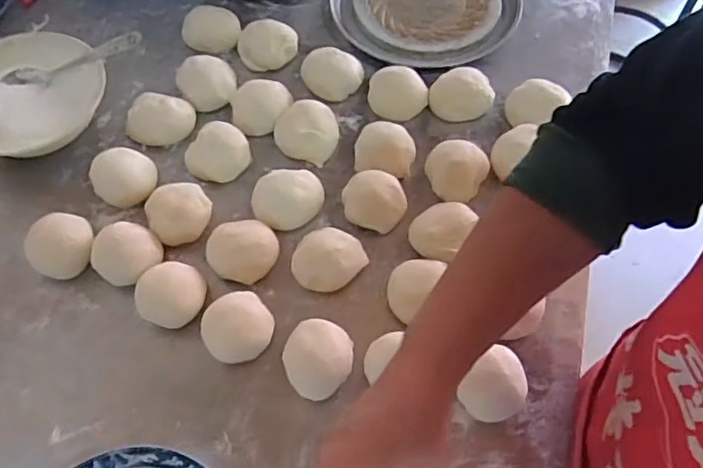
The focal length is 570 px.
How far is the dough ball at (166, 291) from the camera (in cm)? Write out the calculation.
Endpoints: (134, 296), (206, 296)
Real span ≈ 6.8 cm
Apparent span = 206 - 134 = 72 px
Depth = focal length * real span / apparent span = 570 * 6.8 / 72 = 53.8 cm
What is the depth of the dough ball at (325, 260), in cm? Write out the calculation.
Endpoints: (290, 261), (369, 261)
Real span ≈ 7.7 cm
Apparent span = 369 - 290 = 79 px
Depth = focal length * real span / apparent span = 570 * 7.7 / 79 = 55.6 cm
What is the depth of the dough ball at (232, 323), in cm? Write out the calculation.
Endpoints: (200, 326), (274, 326)
Real span ≈ 6.8 cm
Apparent span = 274 - 200 = 74 px
Depth = focal length * real span / apparent span = 570 * 6.8 / 74 = 52.4 cm
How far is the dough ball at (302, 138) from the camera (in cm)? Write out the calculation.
Endpoints: (308, 99), (308, 165)
Real span ≈ 7.3 cm
Apparent span = 165 - 99 = 66 px
Depth = focal length * real span / apparent span = 570 * 7.3 / 66 = 63.0 cm
